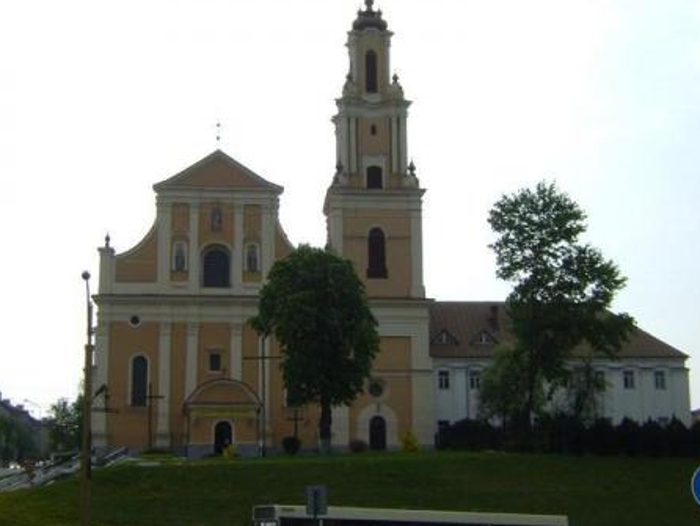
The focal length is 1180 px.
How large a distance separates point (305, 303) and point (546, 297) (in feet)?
42.9

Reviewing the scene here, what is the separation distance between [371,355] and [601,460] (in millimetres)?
12991

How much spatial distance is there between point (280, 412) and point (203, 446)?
5593mm

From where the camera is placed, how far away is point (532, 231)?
211 feet

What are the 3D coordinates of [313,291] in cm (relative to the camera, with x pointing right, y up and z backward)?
(-192, -147, -6116)

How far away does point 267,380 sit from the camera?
71.8 metres

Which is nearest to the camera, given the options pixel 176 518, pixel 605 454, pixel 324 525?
pixel 324 525

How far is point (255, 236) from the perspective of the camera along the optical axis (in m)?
73.8

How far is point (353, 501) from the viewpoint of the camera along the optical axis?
4726cm

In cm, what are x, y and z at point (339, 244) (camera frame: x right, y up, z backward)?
(-65, 119, -7438)

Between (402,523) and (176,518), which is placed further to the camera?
(176,518)

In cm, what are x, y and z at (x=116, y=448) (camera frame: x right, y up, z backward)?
(-1363, -1083, -6865)

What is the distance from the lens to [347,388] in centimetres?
6134

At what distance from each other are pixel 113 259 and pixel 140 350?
5871 mm

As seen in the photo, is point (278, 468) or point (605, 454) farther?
point (605, 454)

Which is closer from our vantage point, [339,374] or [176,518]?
[176,518]

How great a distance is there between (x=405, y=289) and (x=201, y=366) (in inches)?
537

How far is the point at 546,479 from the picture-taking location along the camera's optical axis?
5305 cm

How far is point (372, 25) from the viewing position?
7843 cm

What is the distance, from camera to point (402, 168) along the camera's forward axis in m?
76.0

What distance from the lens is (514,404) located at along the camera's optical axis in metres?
71.7

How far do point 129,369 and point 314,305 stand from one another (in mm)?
15719

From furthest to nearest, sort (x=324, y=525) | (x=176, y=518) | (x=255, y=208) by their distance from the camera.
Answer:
(x=255, y=208) → (x=176, y=518) → (x=324, y=525)
